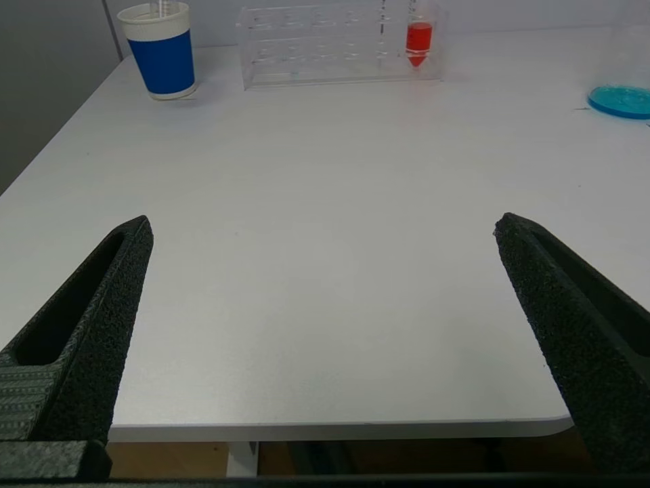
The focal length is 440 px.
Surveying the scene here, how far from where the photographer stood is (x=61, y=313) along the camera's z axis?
83 mm

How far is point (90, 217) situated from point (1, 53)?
57.9 cm

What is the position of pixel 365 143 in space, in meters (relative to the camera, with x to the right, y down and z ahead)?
(0.039, -0.099, 0.433)

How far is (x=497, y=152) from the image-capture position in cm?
41.6

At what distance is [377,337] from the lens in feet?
0.870

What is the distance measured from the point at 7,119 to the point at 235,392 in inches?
33.85

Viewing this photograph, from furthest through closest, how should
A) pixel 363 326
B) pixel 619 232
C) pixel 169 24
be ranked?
pixel 169 24 → pixel 619 232 → pixel 363 326

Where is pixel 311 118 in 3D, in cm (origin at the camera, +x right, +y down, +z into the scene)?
(-1.5, -13.6, 47.6)

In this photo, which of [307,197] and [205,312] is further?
[307,197]

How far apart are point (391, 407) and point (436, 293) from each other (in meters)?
0.088

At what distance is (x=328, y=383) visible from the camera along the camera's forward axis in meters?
0.242

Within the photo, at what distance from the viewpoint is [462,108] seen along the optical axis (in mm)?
483

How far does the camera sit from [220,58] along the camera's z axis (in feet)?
2.047

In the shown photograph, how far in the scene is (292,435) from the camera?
226mm

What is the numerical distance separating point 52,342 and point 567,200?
377 mm

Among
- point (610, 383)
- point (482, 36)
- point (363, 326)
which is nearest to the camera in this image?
point (610, 383)

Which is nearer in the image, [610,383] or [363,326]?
[610,383]

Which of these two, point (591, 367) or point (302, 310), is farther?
point (302, 310)

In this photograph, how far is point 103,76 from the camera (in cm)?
71.3

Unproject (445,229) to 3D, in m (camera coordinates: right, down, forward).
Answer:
(0.090, -0.011, 0.338)

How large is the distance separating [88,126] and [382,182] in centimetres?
34.7

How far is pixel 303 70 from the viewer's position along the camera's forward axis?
1.772 feet

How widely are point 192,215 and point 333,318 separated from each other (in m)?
0.157
